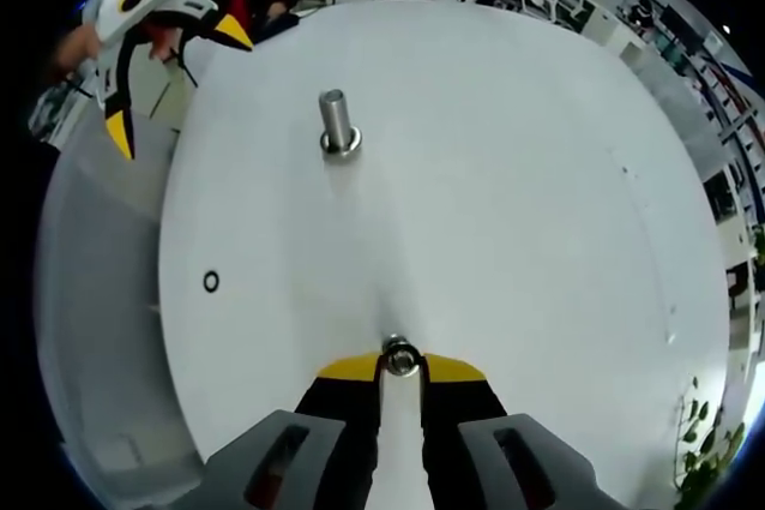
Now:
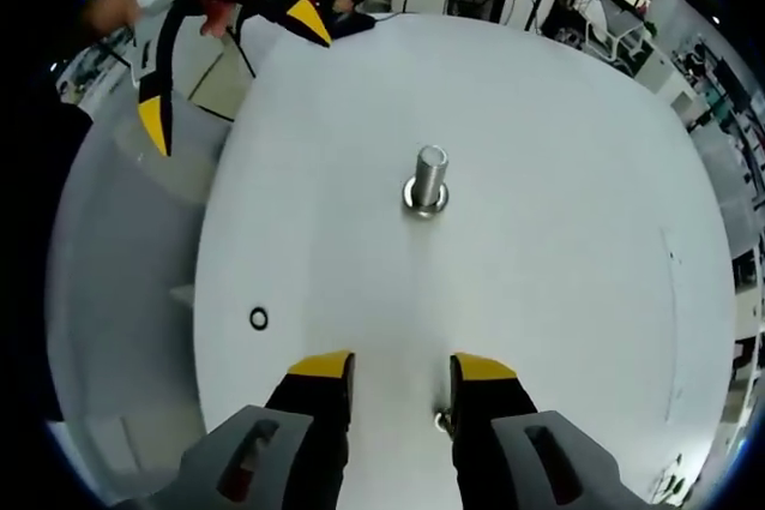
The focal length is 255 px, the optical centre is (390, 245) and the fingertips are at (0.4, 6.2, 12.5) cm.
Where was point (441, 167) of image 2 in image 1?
[341, 102]
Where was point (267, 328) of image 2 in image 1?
[218, 288]
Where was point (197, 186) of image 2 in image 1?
[153, 198]
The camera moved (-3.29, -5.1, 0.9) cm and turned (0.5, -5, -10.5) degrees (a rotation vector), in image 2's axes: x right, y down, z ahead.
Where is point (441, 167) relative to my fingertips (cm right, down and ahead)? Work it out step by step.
In image 1: (341, 102)
Lens distortion: too large to triangulate
Depth: about 14.2 cm
Right of the camera: about 3.0 cm
Down from the camera: about -4.6 cm
Offset = (right, down, depth) - fingertips = (3.0, -4.6, 14.2) - (0.4, 6.2, 12.5) = (2.6, -10.8, 1.7) cm
If I closed now, would that point be between the fingertips? no
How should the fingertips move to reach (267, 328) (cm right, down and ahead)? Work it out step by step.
In image 1: (218, 288)
Lens distortion: too large to triangulate
Depth: about 17.4 cm
Right of the camera: about -9.5 cm
Down from the camera: about 6.4 cm
Offset = (right, down, depth) - fingertips = (-9.5, 6.4, 17.4) - (0.4, 6.2, 12.5) = (-9.9, 0.2, 4.9) cm
If I closed now, would that point be between the fingertips? no
